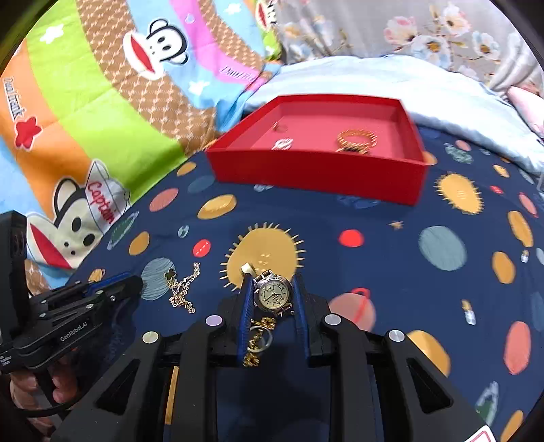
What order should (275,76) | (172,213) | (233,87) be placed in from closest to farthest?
(172,213) → (233,87) → (275,76)

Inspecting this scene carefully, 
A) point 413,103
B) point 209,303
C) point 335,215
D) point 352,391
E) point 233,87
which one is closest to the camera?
point 352,391

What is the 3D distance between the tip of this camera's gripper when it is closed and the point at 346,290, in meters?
0.05

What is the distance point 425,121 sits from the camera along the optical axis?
269 millimetres

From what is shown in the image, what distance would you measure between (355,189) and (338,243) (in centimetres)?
6.1

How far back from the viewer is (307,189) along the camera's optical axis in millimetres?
219

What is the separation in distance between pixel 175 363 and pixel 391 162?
0.647 ft

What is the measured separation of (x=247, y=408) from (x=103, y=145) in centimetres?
39.8

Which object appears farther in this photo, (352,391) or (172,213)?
(172,213)

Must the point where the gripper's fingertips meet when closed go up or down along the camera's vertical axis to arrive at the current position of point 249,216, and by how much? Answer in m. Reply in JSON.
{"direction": "up", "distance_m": 0.049}

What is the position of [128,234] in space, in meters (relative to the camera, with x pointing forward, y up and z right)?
(0.240, -0.008, -0.199)

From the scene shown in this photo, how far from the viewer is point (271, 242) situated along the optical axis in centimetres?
18.3

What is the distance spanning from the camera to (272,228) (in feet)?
0.64

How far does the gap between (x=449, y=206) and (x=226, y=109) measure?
45.4 cm

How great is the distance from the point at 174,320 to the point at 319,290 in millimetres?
120

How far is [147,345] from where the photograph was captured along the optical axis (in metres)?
0.06

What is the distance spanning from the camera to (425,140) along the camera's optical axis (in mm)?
254

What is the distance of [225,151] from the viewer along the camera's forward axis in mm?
220

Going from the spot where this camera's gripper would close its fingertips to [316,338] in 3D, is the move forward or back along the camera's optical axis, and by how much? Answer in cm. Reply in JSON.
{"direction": "back", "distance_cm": 5.8}

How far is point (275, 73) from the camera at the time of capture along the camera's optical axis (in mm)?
627

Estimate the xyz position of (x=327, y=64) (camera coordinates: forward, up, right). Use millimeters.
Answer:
(710, 740, 244)

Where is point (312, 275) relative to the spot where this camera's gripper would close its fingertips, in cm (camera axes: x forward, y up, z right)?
(2.6, 0.1, 2.9)

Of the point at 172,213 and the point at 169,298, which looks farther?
the point at 172,213

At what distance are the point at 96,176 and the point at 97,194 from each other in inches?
1.22

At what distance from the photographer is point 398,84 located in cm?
40.9

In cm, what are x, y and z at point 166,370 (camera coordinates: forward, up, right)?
(6.1, -5.6, -4.2)
